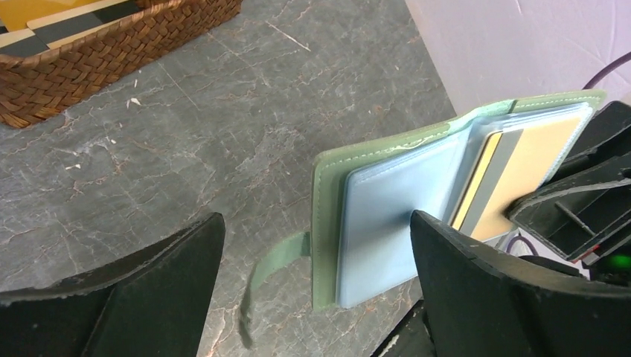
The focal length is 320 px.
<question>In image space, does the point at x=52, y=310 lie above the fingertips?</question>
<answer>no</answer>
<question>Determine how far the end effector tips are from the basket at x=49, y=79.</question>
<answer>0.190 m</answer>
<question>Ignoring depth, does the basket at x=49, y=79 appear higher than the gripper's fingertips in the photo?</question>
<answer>yes</answer>
